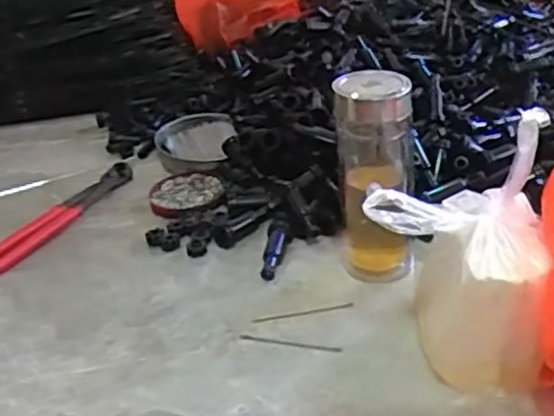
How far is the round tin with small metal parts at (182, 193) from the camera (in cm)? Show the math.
Edges: (149, 204), (223, 185)
Physical span ≈ 8.3 cm
Span in pixels = sqrt((223 - 149)^2 + (204 - 185)^2) = 76 px
Focal length ≈ 700 px
Distance from the camera = focal length * physical span / span in pixels = 700 * 8.3 / 76 = 76.4 cm
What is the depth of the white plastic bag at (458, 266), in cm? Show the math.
Edges: (523, 114), (527, 388)
Physical span ≈ 19.9 cm
Span in pixels = sqrt((527 - 523)^2 + (388 - 114)^2) = 274 px
Distance from the camera = focal length * physical span / span in pixels = 700 * 19.9 / 274 = 50.8 cm
